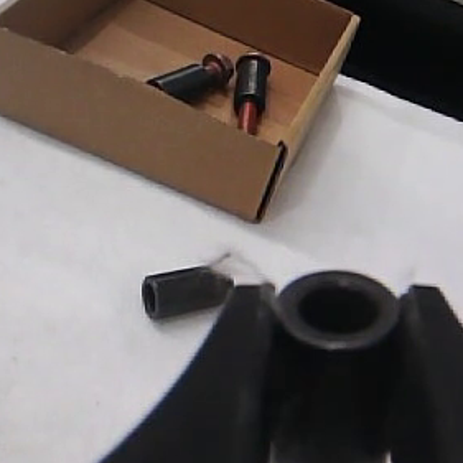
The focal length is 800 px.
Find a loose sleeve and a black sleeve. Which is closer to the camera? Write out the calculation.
Loose sleeve: at (182, 295), depth ~ 32.9 cm
Black sleeve: at (327, 422), depth ~ 10.6 cm
Compare the depths: 10.6 < 32.9
Closer: black sleeve
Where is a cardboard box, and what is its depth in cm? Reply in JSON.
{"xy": [119, 117], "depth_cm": 37.7}
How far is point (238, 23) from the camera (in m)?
0.51
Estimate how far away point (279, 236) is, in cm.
39.2
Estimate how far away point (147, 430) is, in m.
0.08
